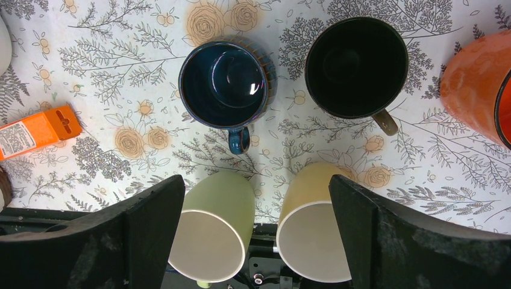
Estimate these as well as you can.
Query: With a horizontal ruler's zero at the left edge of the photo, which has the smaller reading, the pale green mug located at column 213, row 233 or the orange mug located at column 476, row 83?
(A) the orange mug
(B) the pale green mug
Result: B
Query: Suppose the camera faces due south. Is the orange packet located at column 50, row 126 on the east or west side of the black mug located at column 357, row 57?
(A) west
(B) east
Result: B
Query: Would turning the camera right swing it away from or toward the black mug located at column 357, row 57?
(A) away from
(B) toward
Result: B
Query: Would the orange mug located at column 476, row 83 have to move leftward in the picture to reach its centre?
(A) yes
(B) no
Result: A
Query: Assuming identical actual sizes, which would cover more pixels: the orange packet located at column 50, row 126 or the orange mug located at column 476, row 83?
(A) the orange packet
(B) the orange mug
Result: B
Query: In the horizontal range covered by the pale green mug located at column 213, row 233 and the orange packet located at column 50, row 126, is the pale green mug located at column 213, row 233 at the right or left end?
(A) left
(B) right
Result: B
